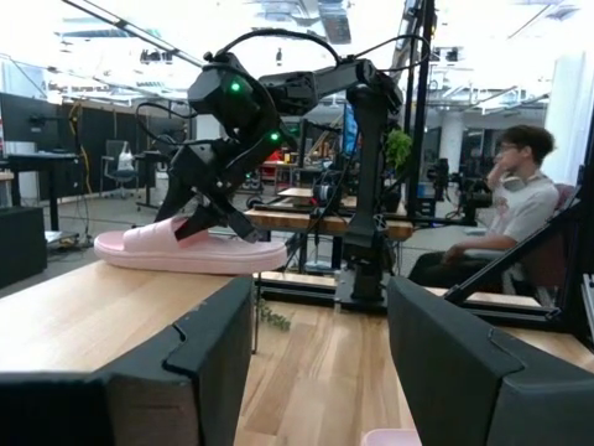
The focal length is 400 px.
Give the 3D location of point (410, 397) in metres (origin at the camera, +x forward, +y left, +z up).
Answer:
(0.089, -0.025, -0.039)

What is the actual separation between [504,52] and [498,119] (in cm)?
71.8

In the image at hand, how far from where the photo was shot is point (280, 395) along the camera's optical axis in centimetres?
50.1

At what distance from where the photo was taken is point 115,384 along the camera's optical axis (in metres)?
0.036

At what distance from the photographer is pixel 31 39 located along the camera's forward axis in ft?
15.309

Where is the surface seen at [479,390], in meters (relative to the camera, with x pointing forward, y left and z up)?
(0.064, -0.029, -0.027)

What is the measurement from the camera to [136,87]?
5.193 metres

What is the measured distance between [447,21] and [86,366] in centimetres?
505.9

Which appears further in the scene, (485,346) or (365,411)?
(365,411)

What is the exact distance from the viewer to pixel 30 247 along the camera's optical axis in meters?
3.221

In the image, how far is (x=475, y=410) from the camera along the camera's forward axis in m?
0.065

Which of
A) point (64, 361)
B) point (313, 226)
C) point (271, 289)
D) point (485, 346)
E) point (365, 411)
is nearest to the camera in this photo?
point (485, 346)

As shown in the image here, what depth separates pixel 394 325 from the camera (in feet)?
0.322

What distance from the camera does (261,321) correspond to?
71.7 cm

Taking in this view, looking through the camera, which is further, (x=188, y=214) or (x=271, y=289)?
(x=271, y=289)

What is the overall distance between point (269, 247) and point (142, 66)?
5.389m

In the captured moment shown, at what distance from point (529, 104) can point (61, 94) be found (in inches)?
218.61

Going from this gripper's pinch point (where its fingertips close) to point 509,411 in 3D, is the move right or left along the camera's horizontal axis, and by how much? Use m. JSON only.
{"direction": "right", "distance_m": 0.022}

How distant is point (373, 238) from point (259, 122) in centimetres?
35.2

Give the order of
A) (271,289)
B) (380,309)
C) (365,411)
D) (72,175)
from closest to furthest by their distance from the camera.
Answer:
(365,411), (380,309), (271,289), (72,175)

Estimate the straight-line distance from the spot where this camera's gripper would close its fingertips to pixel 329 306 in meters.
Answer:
0.707

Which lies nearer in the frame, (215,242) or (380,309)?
(215,242)

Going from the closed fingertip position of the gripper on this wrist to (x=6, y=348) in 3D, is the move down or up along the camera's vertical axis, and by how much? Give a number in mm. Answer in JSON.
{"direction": "down", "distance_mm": 75}

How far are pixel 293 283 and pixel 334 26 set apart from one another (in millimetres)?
4243

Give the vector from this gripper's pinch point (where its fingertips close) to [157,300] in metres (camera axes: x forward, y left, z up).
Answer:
(0.300, 0.152, -0.060)

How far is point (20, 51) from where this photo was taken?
15.022 ft

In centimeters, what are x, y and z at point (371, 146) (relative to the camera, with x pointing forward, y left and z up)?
(65.2, -12.0, 12.3)
